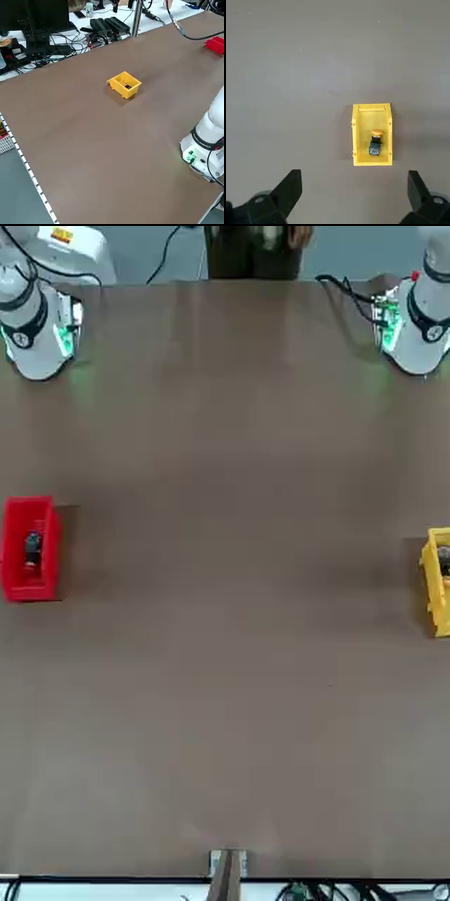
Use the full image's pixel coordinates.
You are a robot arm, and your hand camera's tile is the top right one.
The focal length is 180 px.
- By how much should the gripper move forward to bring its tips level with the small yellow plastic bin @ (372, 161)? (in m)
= 0.384
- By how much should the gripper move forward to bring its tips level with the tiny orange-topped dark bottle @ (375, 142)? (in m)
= 0.419
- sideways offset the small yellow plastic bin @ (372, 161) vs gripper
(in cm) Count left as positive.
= -2.4
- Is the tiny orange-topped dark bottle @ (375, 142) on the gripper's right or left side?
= right
